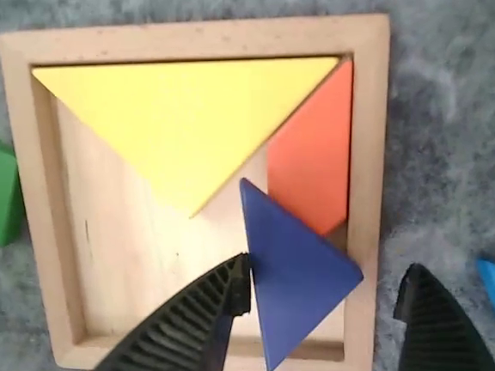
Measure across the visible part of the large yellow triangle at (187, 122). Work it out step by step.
Real size ≈ 4.9 cm
Endpoints: (185, 62), (191, 216)
Size in pixels = √((191 − 185)² + (216 − 62)²) = 154 px
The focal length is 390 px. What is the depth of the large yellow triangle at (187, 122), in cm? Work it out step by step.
Depth = focal length × real size ÷ size in pixels = 390 × 4.9 ÷ 154 = 12.4 cm
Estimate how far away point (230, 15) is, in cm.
12.2
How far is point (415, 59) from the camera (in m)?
0.118
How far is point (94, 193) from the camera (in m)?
0.140
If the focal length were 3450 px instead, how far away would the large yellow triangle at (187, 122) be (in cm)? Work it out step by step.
Depth = focal length × real size ÷ size in pixels = 3450 × 4.9 ÷ 154 = 109.8 cm
